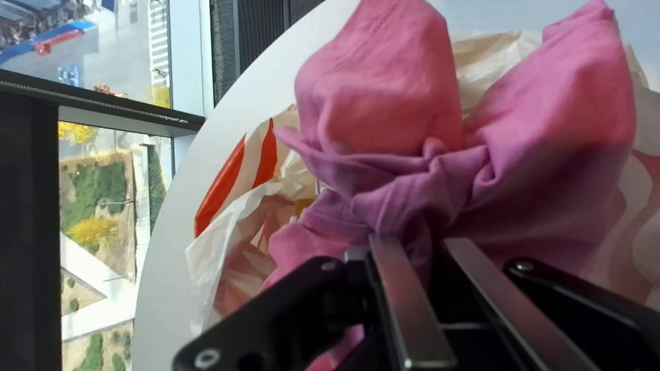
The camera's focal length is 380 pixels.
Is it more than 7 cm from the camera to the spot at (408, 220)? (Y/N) Y
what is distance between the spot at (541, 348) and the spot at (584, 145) 8.1 cm
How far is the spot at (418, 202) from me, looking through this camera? 12.7 cm
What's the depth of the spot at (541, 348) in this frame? 7.7 cm
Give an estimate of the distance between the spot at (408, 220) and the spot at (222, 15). 158.4 cm
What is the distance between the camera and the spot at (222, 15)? 148.2 cm
